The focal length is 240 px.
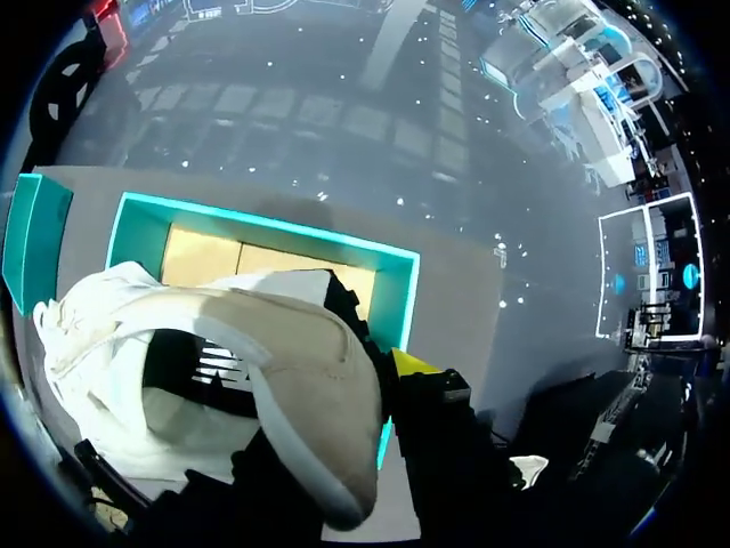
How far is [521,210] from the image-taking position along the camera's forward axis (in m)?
0.513

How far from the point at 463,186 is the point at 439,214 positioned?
0.095 metres

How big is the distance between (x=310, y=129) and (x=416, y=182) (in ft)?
0.720

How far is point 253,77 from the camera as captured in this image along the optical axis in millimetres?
356

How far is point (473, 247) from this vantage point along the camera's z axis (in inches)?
17.74

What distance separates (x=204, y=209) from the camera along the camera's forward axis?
19.9 cm

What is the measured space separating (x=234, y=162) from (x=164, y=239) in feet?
0.575

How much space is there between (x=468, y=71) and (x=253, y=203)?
29.14 inches

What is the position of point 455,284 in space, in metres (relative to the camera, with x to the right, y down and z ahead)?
(0.159, 0.040, 0.430)

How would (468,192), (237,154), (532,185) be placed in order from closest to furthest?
1. (237,154)
2. (468,192)
3. (532,185)

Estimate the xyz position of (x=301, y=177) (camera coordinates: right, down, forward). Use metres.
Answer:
(-0.113, -0.142, 0.372)

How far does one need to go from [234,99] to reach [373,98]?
289 mm

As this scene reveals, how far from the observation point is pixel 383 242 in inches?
15.71

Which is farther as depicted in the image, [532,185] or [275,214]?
[532,185]

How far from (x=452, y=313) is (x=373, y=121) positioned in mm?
397

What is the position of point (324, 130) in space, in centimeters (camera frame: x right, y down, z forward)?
(-8.3, -24.1, 38.8)

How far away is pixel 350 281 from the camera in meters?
0.367

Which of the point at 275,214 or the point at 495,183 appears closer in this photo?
the point at 275,214

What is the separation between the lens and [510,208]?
1.635ft

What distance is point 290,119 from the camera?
0.372m

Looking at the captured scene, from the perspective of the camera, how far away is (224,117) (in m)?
0.337

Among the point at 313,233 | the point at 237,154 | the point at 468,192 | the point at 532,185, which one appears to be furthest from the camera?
the point at 532,185
